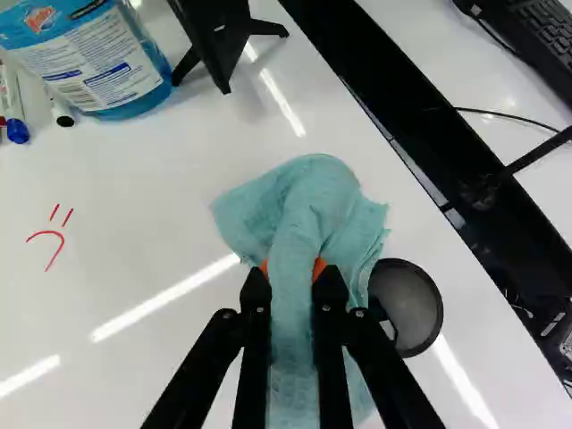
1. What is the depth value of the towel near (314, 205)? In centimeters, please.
Roughly 15.3 centimeters from the viewpoint.
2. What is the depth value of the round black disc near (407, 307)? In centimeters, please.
Roughly 20.3 centimeters from the viewpoint.
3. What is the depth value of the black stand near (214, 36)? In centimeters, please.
Roughly 16.4 centimeters from the viewpoint.
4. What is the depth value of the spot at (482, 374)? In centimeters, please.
Roughly 19.4 centimeters from the viewpoint.
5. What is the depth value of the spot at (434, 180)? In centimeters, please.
Roughly 23.9 centimeters from the viewpoint.
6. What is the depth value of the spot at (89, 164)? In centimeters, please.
Roughly 23.7 centimeters from the viewpoint.
